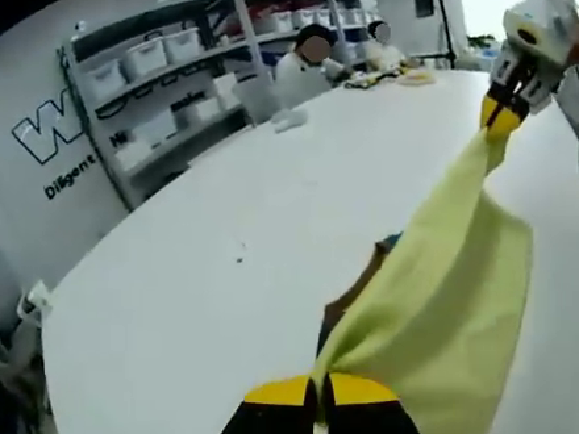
Is the point at <465, 417> more in the foreground than the point at <528, 63>? Yes or no?
=> yes
Of the point at <369, 389> and the point at <176, 307>, which lies nearer to the camera?
=> the point at <369, 389>
distance the point at <223, 304> and the point at <528, 63>
=> 20.0 inches
Does the point at <207, 336> or the point at <120, 107> sit farther from the camera?
=> the point at <120, 107>
Distance, the point at <207, 336> to the point at <465, 417>?
=> 12.6 inches
What's the depth to the point at <223, 304>?
=> 15.0 inches
